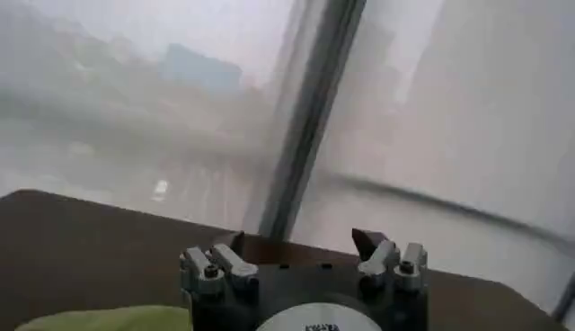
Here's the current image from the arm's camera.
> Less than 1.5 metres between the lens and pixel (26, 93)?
Yep
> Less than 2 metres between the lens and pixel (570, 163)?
Yep
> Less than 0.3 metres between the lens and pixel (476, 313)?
Nope
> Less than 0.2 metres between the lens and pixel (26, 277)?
Nope
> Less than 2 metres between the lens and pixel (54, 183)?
Yep
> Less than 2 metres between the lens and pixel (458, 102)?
Yep
